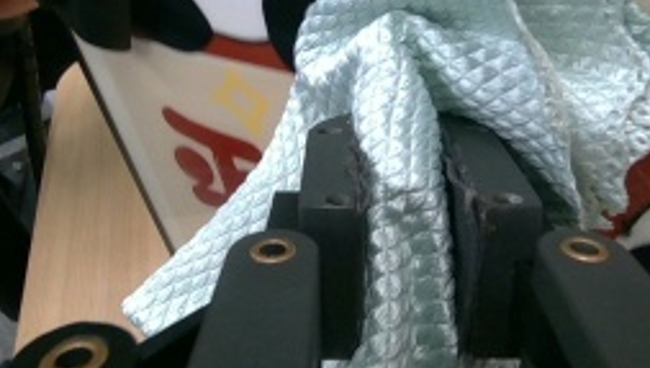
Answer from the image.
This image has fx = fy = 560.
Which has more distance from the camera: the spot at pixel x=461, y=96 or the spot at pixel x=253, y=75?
The spot at pixel x=253, y=75
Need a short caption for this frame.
Gripper holding shiny pale quilted fabric
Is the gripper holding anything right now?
Yes, there's fabric pinched between its jaws.
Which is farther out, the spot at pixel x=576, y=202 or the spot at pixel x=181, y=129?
The spot at pixel x=181, y=129
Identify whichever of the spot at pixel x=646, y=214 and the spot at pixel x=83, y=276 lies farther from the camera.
The spot at pixel x=83, y=276
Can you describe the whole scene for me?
A dark gripper is holding a fold of shiny, pale blue-green quilted fabric between its jaws. Behind it is a light wood-look surface and a white panel with red and yellow markings. The rest of the background is dark and cluttered.
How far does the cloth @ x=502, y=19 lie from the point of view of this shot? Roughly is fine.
77 mm
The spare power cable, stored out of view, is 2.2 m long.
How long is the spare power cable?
2.2 m
